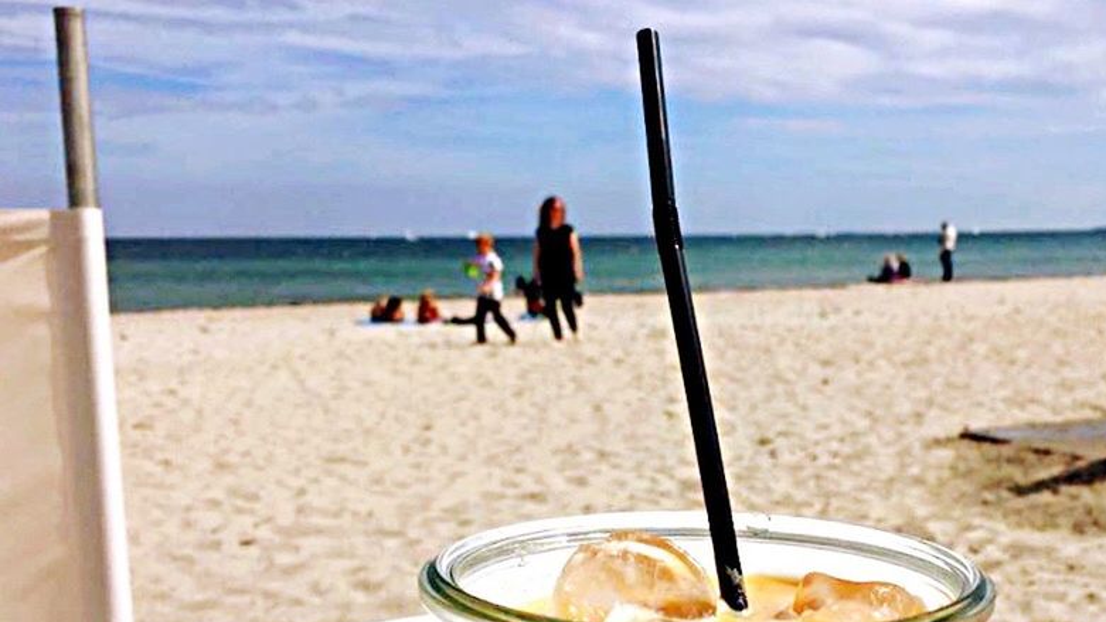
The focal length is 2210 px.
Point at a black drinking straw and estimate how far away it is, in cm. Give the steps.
Location: (687, 323)
Edges: (640, 33), (739, 611)
Size in pixels = sqrt((739 - 640)^2 + (611 - 33)^2) = 586 px
Real size: about 13.0 cm
Distance = focal length * real size / size in pixels = 2210 * 13.0 / 586 = 49.0 cm
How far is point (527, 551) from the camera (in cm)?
50.7
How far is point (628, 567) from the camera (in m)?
0.477
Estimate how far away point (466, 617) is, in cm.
43.9
